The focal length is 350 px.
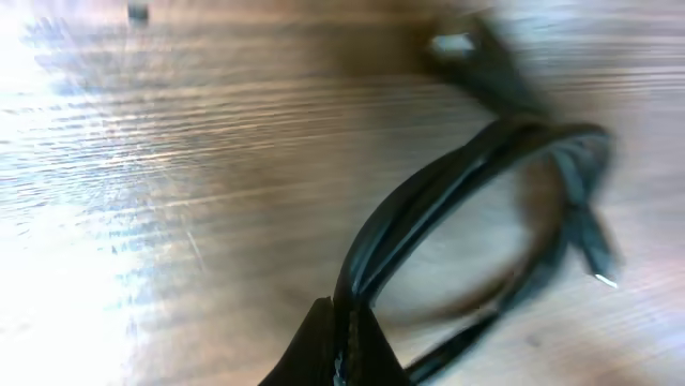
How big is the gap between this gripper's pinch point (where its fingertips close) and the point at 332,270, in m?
0.034

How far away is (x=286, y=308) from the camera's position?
12.9 centimetres

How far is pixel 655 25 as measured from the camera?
12.8 centimetres

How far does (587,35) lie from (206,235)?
0.145 metres

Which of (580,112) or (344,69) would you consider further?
(580,112)

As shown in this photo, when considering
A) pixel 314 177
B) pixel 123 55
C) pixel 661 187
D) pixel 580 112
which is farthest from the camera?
pixel 661 187

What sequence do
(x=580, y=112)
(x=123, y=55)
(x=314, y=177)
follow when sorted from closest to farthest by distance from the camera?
(x=123, y=55) < (x=314, y=177) < (x=580, y=112)

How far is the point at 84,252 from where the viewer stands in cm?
9.6

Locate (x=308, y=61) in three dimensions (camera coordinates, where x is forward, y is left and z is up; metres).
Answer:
(0.094, 0.009, 0.036)

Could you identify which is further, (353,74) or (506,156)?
(506,156)

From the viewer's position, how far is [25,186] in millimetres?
85

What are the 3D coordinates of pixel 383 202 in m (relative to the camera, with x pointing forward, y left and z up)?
(0.121, -0.014, -0.003)

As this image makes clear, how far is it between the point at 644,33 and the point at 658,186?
0.087m

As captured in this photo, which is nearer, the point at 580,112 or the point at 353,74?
the point at 353,74

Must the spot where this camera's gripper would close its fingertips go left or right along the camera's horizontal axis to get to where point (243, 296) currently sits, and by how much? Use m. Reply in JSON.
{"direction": "left", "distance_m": 0.034}

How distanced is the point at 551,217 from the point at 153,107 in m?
0.162

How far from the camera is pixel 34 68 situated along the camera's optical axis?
76 millimetres

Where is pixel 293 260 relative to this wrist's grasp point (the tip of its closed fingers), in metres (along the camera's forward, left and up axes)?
(0.025, 0.016, 0.011)

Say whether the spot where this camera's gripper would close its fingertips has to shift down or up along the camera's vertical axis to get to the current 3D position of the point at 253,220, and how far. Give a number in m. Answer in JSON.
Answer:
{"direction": "up", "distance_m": 0.025}

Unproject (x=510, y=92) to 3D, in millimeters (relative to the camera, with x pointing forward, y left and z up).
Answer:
(119, -58, 35)

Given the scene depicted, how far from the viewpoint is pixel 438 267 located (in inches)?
5.77

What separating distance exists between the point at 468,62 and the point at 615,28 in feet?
0.202

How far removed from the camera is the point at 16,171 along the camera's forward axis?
8.3cm

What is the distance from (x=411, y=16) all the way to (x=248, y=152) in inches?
2.36

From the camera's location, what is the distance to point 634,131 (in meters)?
0.150

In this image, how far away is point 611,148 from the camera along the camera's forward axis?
15.0 cm

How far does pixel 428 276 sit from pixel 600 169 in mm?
91
